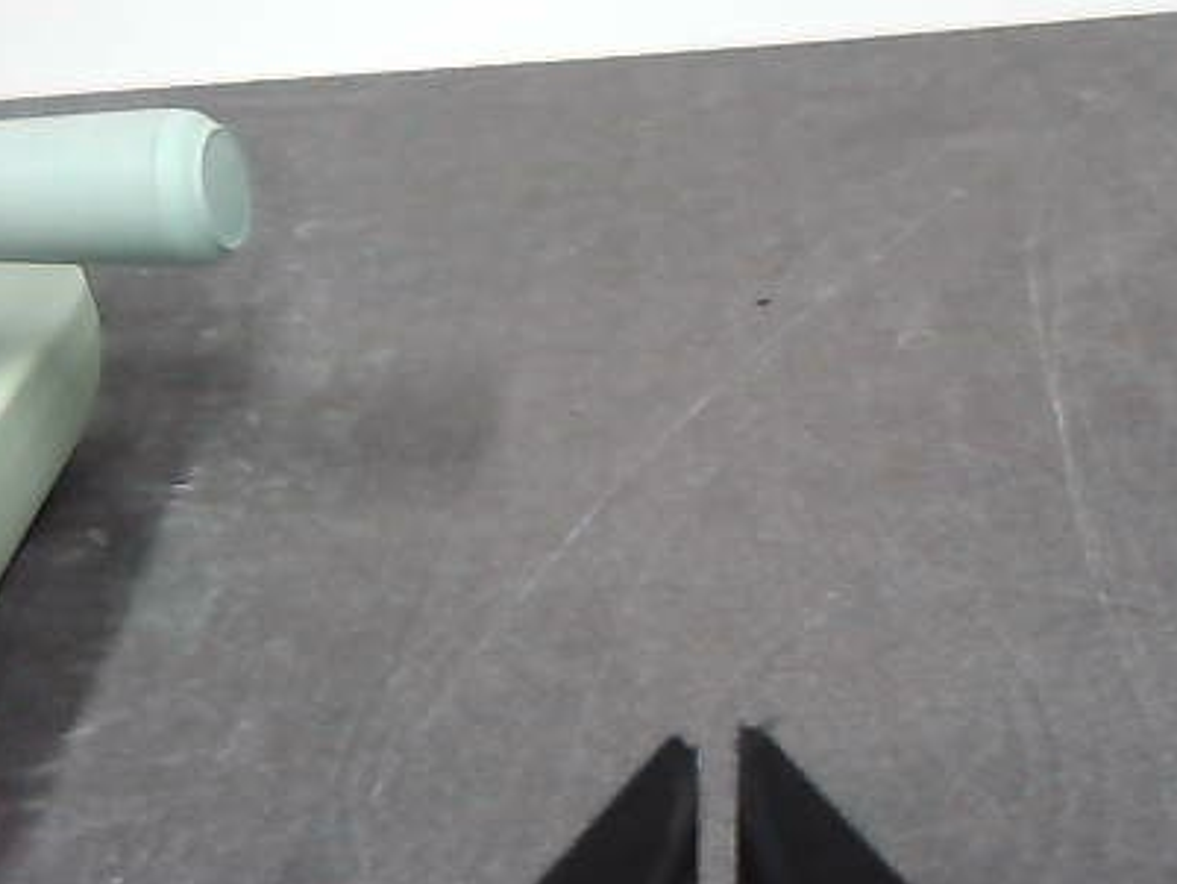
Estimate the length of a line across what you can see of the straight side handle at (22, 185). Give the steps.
True size: about 2.8 cm
Edges: (22, 118), (22, 259)
Apparent size = 259 - 118 = 141 px
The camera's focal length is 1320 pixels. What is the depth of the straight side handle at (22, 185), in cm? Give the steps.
Distance from the camera = focal length * true size / apparent size = 1320 * 2.8 / 141 = 26.2 cm
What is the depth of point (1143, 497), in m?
0.349
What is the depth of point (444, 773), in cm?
27.9
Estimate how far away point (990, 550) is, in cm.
33.4
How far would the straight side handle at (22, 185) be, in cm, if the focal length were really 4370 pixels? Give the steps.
Distance from the camera = focal length * true size / apparent size = 4370 * 2.8 / 141 = 86.8 cm
